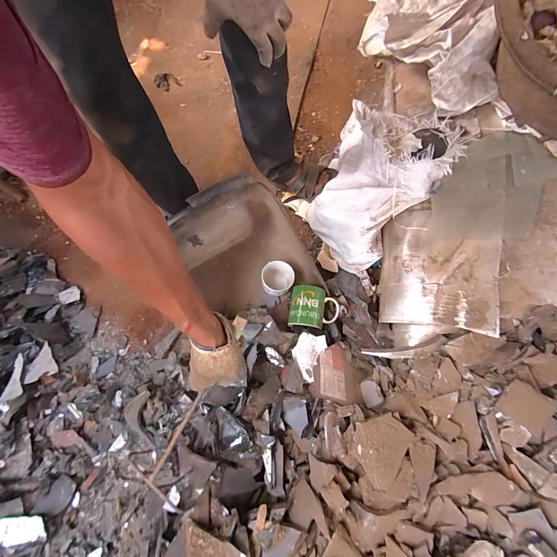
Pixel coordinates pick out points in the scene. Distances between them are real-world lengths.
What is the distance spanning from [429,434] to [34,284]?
96.6cm

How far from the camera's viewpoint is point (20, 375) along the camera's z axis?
0.675 m

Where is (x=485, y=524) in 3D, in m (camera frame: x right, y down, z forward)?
(0.331, 0.394, 0.492)

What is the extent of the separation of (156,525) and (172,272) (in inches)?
20.29

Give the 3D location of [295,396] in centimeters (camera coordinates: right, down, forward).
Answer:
(3.7, 25.7, 66.9)

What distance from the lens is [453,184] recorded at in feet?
2.283

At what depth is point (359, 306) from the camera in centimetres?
71.8

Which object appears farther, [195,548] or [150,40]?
[150,40]

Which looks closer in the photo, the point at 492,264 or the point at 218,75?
the point at 492,264

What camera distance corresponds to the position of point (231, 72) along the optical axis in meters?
0.619

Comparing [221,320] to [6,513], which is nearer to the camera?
[221,320]

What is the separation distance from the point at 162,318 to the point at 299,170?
21.88 inches

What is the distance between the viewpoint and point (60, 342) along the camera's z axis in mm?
753

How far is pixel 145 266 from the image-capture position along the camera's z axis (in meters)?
0.349

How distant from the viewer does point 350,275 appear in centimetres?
80.3

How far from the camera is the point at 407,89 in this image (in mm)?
871

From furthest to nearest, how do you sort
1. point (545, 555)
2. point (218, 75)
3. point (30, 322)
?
point (218, 75), point (30, 322), point (545, 555)

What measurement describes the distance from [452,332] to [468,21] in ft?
2.375

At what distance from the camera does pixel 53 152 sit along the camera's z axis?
9.44 inches

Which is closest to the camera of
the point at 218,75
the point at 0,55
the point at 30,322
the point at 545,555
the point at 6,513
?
the point at 0,55

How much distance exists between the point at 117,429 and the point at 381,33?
126.3 centimetres

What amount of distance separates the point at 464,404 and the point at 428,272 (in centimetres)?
26.2

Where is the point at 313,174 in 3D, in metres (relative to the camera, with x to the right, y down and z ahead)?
(0.097, -0.287, 0.854)
